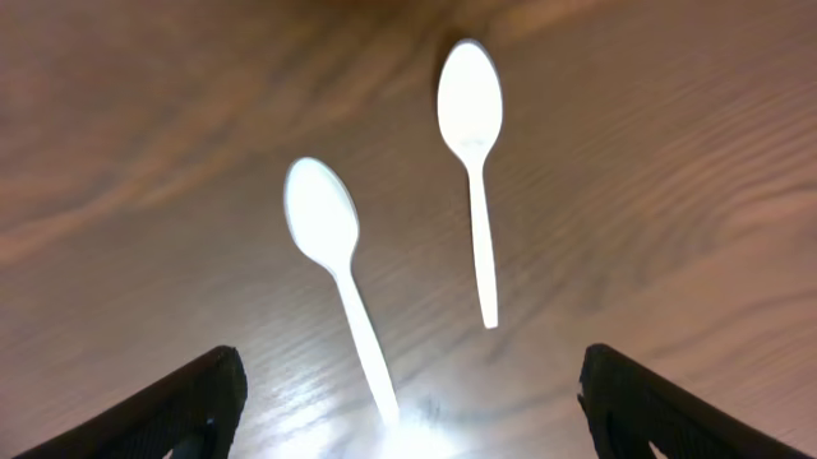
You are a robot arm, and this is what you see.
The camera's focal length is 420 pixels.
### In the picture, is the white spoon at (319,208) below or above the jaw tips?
above

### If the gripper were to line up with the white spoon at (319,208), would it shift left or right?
left

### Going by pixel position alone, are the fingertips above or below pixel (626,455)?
above

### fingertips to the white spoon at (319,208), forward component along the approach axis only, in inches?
6.0

